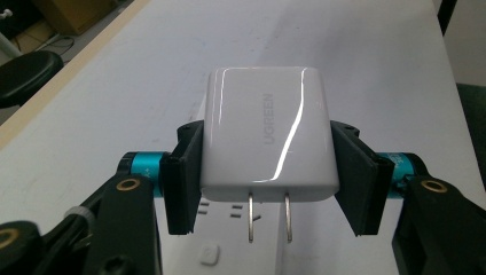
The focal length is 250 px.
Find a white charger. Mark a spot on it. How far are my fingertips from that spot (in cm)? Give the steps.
Where the fingertips would meet: at (264, 154), depth: about 11.4 cm
White charger: at (268, 158), depth: about 8.9 cm
Forward = object depth - fingertip depth = 8.9 - 11.4 = -2.5 cm
Right of the fingertips: about 0.0 cm
Down from the fingertips: about 0.0 cm
Straight-line distance = sqrt(forward^2 + right^2 + down^2) = sqrt((-2.5)^2 + 0.0^2 + 0.0^2) = 2.5 cm
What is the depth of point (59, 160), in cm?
28.4
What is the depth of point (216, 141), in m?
0.093
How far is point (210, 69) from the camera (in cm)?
34.2
